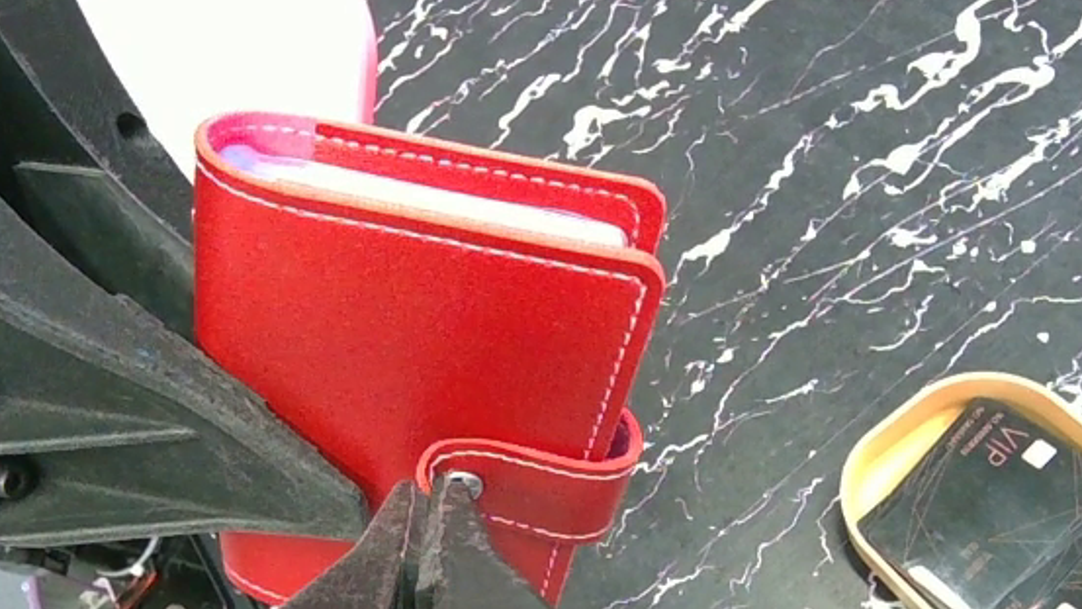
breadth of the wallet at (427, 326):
7 cm
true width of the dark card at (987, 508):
9 cm
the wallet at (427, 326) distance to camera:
13 cm
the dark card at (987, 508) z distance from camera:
36 cm
